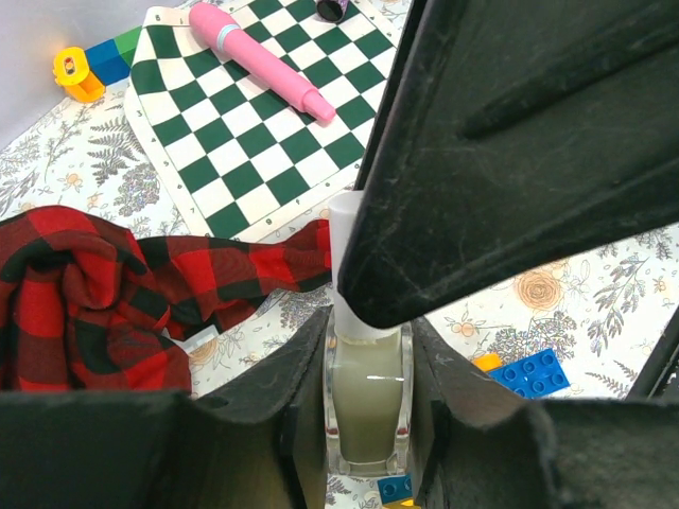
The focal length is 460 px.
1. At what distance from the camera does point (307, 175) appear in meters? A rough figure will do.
0.50
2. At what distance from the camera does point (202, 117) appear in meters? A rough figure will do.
0.55
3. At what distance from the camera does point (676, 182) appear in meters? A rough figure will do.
0.06
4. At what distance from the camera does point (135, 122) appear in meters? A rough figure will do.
0.55
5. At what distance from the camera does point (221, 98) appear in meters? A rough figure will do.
0.56
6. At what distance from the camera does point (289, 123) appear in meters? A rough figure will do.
0.53
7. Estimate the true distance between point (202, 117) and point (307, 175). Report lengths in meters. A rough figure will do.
0.16
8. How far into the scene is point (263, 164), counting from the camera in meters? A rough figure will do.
0.51
